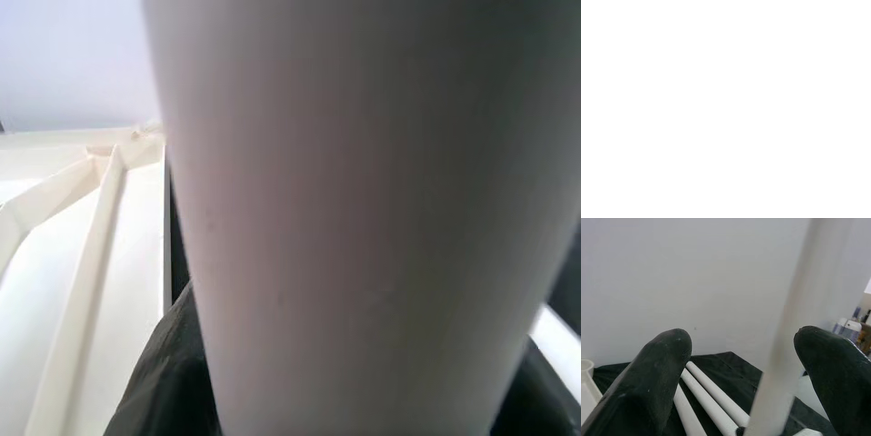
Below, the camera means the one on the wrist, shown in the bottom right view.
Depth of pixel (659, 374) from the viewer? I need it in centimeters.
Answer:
6.5 centimeters.
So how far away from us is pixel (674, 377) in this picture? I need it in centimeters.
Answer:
7.7 centimeters.
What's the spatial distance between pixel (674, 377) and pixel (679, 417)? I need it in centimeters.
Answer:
35.9 centimeters.
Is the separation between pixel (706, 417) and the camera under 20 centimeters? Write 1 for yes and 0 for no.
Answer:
0
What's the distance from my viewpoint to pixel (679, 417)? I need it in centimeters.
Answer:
38.3 centimeters.
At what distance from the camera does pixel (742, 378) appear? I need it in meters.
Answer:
0.624 meters.
